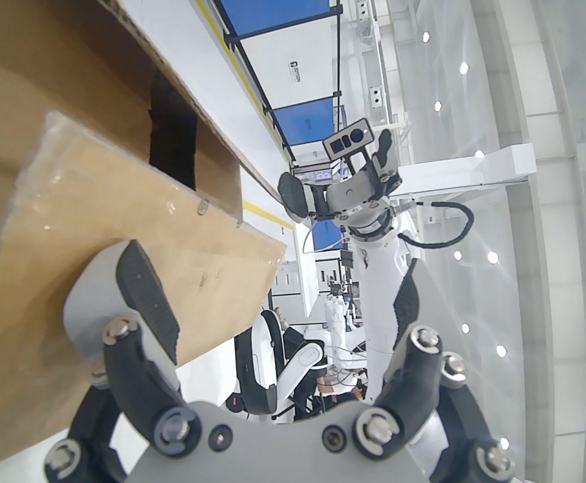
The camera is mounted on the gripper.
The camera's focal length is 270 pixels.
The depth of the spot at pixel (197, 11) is 2.06m.
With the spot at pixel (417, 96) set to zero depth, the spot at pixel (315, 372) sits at -5.26m.
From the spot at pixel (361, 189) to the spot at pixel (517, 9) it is 7.38m.
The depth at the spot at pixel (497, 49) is 5.29m.
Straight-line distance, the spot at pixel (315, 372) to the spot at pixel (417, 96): 7.86m.
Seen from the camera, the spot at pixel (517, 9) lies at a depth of 4.71m.
